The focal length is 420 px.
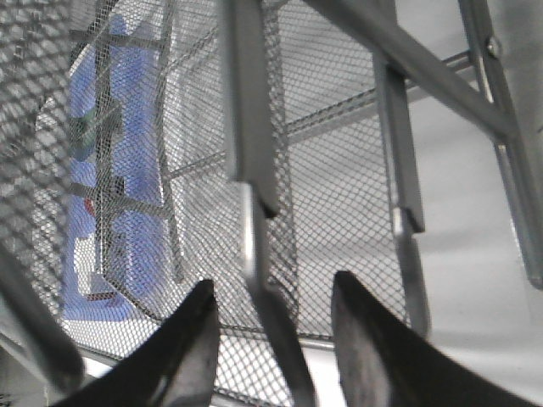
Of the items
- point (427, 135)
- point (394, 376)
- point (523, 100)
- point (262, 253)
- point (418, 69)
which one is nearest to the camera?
point (394, 376)

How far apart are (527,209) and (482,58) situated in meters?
0.06

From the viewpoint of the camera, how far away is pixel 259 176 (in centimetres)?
9.1

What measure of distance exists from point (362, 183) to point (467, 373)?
154mm

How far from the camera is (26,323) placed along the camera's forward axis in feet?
0.23

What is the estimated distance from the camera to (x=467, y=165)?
18.8 centimetres

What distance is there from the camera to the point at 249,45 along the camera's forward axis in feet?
0.32

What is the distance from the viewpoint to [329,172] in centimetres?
23.5

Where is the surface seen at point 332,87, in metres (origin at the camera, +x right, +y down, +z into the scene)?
(0.035, -0.059, 0.233)

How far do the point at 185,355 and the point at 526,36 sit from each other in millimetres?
180

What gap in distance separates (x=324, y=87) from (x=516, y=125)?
102 mm

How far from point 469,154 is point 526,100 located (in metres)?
0.03

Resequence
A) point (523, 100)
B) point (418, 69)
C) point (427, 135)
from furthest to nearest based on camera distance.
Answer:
point (427, 135), point (523, 100), point (418, 69)

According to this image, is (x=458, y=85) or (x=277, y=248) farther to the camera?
(x=458, y=85)

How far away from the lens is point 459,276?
0.19 meters

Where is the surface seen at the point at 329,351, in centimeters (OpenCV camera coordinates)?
(3.5, 9.1, 24.3)

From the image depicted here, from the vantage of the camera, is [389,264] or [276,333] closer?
[276,333]

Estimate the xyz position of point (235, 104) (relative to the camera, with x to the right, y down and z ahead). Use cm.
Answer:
(-0.7, -1.9, 9.0)

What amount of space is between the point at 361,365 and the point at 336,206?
0.15m

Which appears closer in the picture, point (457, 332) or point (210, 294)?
point (210, 294)

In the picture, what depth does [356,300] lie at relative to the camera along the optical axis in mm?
95

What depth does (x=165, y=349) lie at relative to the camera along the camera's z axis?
0.255 ft

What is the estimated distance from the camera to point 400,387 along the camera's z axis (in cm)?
6.3
